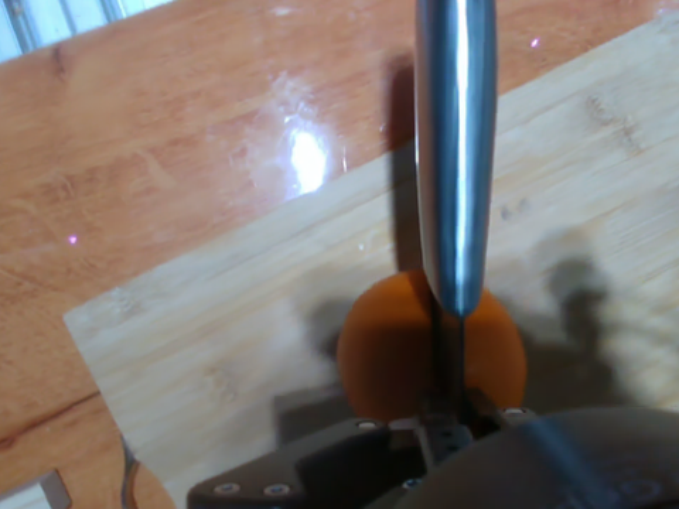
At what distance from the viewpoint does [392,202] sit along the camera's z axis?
308mm

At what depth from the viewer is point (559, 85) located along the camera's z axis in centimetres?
30.8

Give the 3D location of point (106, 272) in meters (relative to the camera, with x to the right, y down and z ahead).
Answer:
(-0.117, 0.009, 0.322)

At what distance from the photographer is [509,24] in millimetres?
324

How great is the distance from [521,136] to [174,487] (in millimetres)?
237

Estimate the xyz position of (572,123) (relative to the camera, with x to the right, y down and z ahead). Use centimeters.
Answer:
(11.2, -6.3, 30.9)

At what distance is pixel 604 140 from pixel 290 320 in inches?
6.86

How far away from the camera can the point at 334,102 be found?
32.3cm

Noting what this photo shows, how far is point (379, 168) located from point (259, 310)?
0.089 m

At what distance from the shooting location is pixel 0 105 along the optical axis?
0.319 m

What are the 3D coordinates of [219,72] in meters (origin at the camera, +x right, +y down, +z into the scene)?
(-0.060, -0.091, 0.321)

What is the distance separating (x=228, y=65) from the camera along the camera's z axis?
0.321m

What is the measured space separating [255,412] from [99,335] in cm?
8.2

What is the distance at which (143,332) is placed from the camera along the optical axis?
30.5cm

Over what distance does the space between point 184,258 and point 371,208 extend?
0.092m

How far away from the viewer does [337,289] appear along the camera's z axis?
0.308m

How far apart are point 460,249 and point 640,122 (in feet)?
0.566

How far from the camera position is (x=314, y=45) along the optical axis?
322mm
